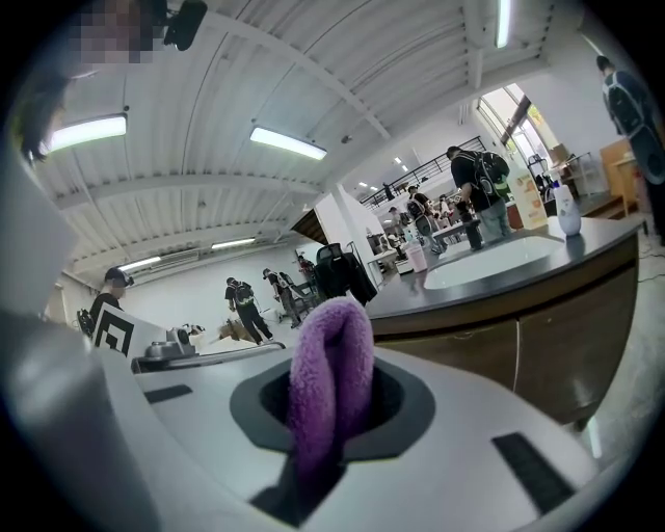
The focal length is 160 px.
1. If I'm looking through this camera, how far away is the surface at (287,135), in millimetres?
1485 millimetres, roughly.
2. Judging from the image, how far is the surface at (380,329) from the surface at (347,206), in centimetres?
315.9 centimetres
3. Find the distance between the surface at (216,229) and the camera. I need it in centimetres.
It's roughly 307.7 centimetres from the lens.
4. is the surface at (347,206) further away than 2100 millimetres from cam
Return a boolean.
true
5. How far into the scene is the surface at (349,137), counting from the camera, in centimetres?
181.6 centimetres.
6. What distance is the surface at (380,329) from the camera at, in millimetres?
405 millimetres.
